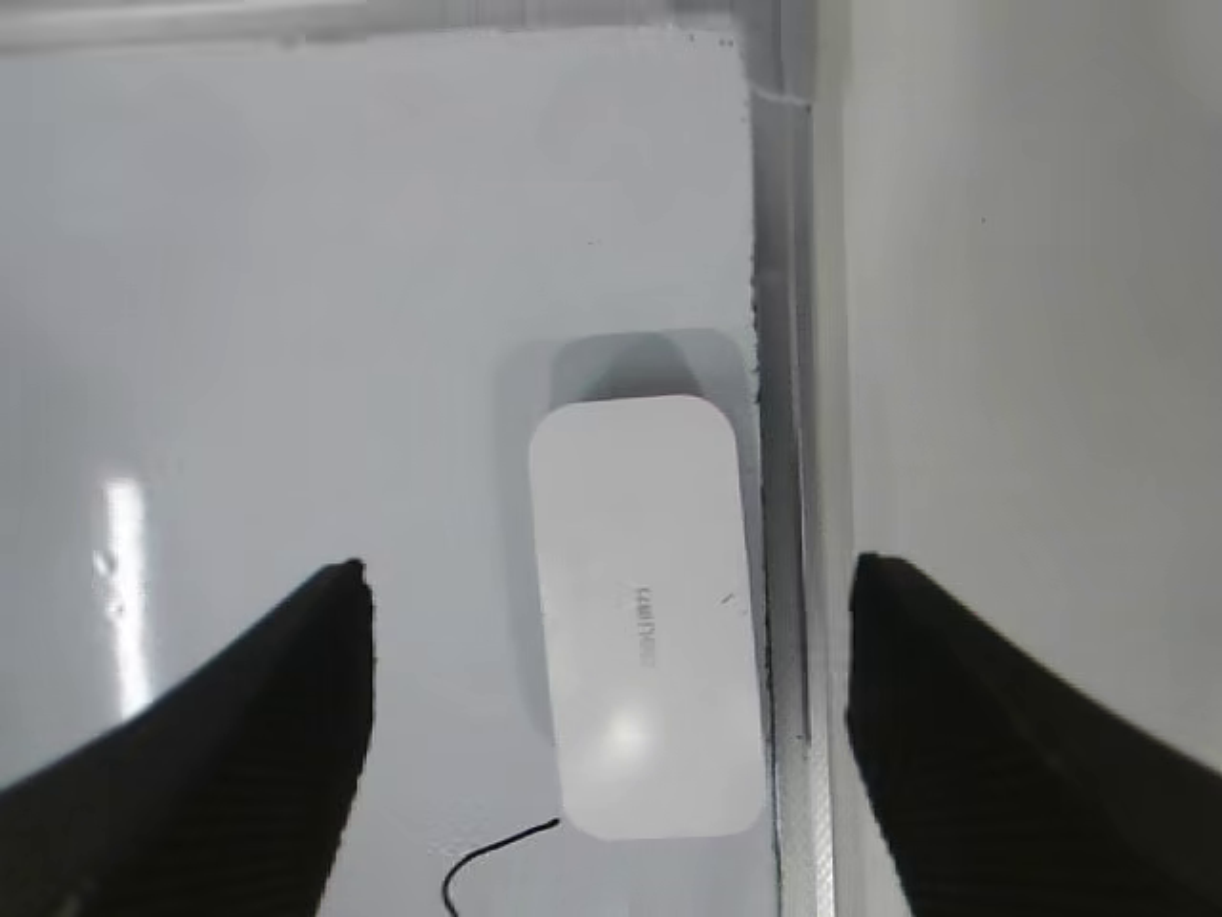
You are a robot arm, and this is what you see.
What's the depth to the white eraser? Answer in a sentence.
It's 27.2 cm away.
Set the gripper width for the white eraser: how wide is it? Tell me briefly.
Something like 6.0 cm.
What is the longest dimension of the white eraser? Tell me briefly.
Best guess, 13.2 cm.
